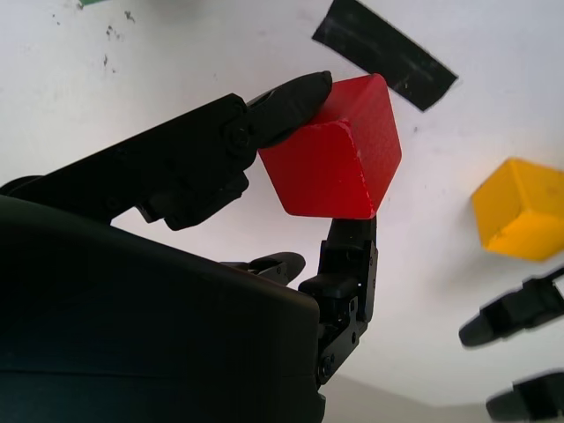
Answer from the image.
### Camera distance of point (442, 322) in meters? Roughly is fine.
0.46 meters.

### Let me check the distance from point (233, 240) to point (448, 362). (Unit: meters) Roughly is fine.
0.43 meters.

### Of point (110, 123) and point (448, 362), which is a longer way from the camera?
Point (448, 362).

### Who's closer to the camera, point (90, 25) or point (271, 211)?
Point (90, 25).

